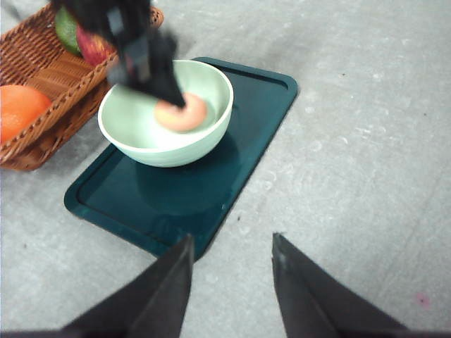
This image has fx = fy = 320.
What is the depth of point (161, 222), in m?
0.30
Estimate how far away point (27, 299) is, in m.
0.27
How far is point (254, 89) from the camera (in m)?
0.40
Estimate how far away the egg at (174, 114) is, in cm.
35.1
